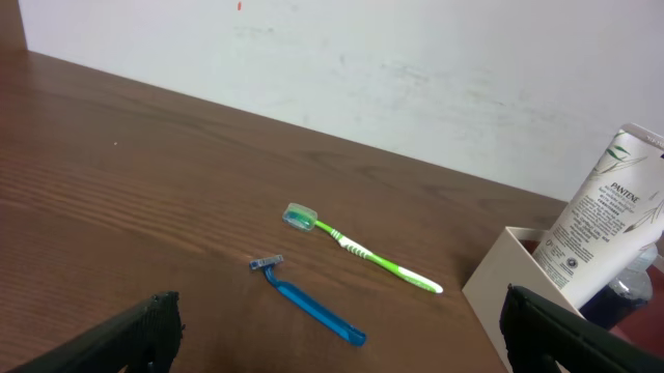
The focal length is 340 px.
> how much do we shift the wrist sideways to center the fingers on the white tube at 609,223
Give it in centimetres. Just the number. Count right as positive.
19.7
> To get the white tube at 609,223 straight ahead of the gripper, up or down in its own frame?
down
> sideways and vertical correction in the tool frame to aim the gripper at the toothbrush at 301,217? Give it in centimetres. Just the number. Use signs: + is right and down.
(-3.6, 12.3)
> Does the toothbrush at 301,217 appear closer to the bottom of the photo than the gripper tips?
no
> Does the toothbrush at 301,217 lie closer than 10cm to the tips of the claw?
no
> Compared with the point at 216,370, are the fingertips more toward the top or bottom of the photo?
top
